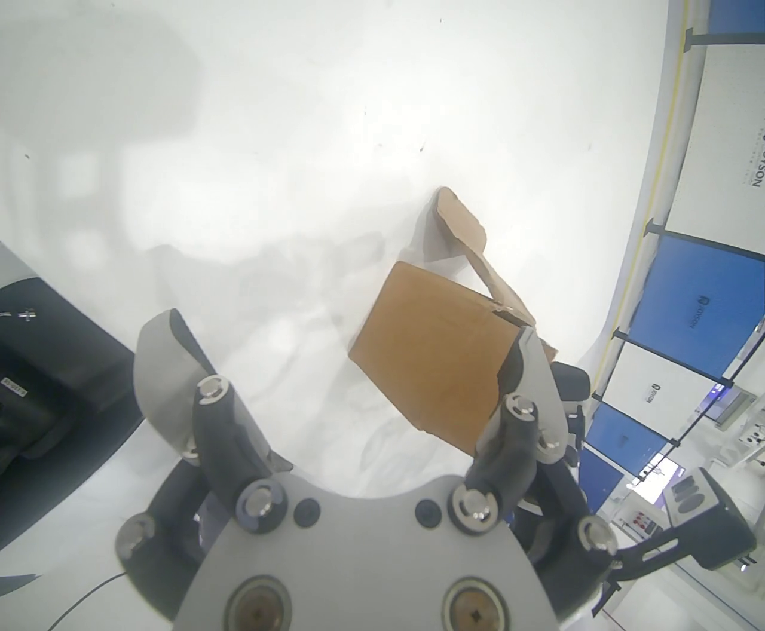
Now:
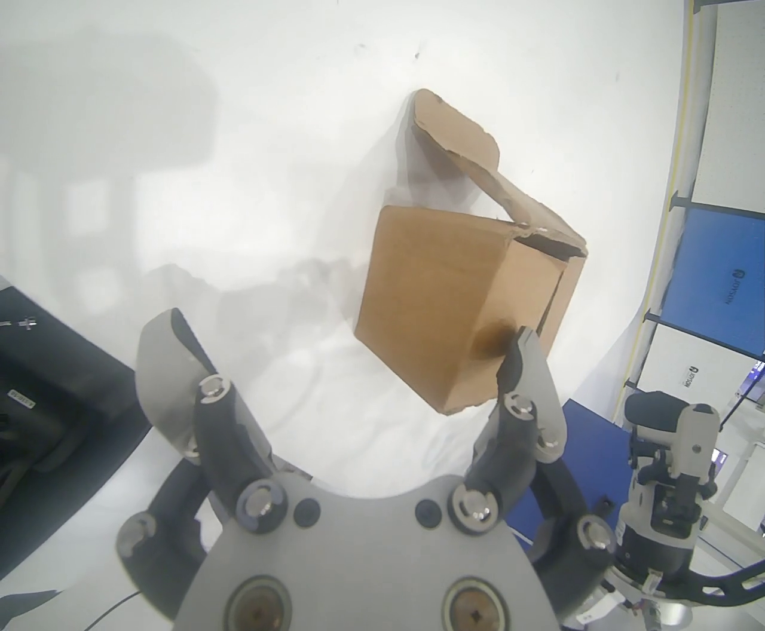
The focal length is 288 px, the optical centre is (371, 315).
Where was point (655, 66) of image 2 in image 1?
[631, 129]
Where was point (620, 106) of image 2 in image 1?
[594, 166]
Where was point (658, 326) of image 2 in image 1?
[626, 344]
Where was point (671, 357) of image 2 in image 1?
[636, 373]
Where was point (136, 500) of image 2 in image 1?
[122, 490]
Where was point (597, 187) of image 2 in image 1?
[568, 233]
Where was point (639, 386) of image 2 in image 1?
[604, 399]
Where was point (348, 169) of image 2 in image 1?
[365, 228]
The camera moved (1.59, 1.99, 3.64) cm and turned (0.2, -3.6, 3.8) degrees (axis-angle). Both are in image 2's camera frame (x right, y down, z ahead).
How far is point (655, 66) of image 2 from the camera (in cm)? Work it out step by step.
Match in image 1: (631, 129)
Lens distortion: too large to triangulate
Estimated depth ~ 26.2 cm
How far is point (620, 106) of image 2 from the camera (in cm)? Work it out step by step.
Match in image 1: (594, 166)
Lens distortion: too large to triangulate
Estimated depth ~ 25.3 cm
